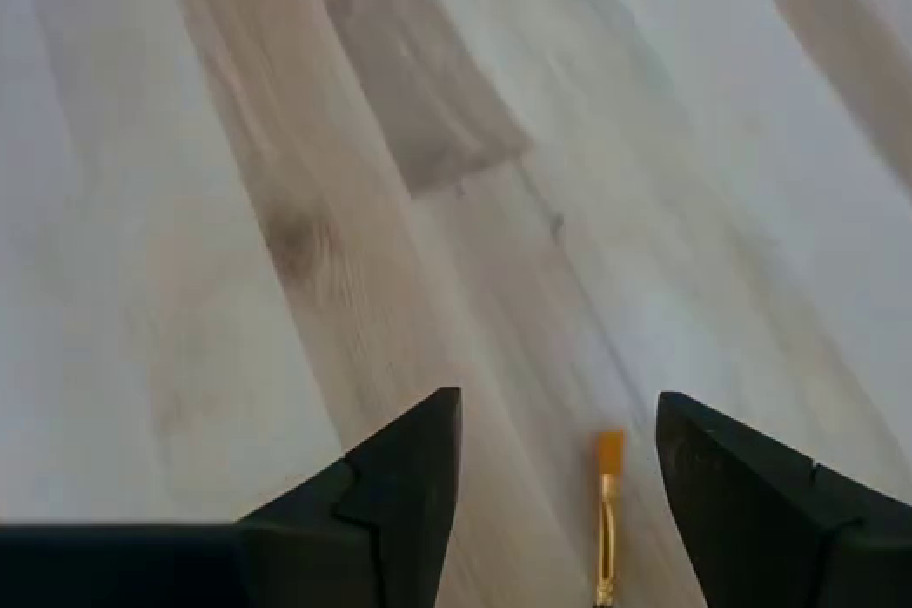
My fingers vs the thin paintbrush at (610,443): how far apart, left to right?
0.016 meters right
Along the viewing direction, how far away is the thin paintbrush at (610,443)?
[A] 0.226 meters
[B] 0.149 meters
B
Homework: given the wrist camera view, must the robot's hand move up or down to point directly at the thin paintbrush at (610,443)?
[A] up
[B] down
B
